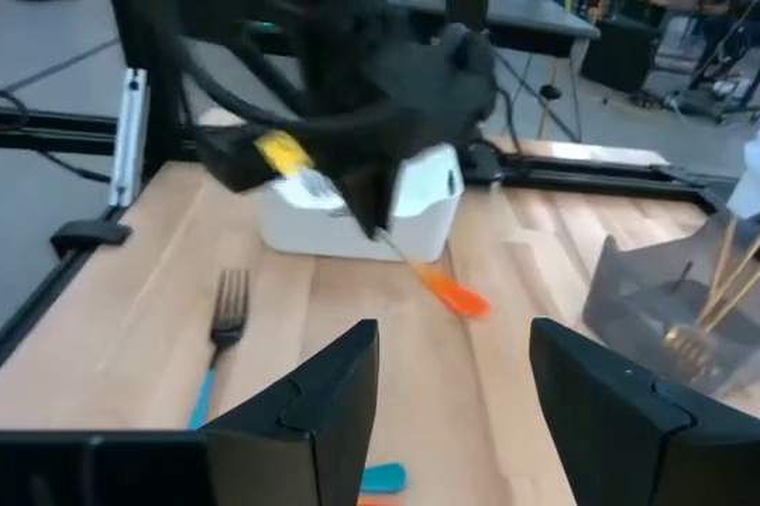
- If the photo were a map with north at the top, would the dark fork at x=231, y=300 be north of the blue handle at x=200, y=410?
= yes
- If you cropped rows off the top of the photo one at a time, which of the dark fork at x=231, y=300 or the blue handle at x=200, y=410 would disappear first?
= the dark fork
- If this image is rotated 90 degrees clockwise, would the dark fork at x=231, y=300 end up below or above the gripper?
= above
- Dragging the dark fork at x=231, y=300 to the right in the image: toward the centre or away from the centre?
= toward the centre
